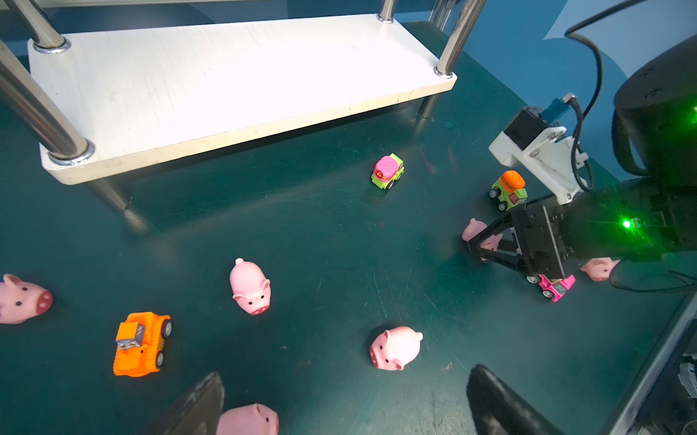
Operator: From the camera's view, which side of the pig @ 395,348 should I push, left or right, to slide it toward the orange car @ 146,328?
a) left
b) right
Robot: b
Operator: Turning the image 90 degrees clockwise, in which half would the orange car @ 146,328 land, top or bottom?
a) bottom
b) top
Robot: b
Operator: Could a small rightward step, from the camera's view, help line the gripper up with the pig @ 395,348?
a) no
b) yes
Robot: b
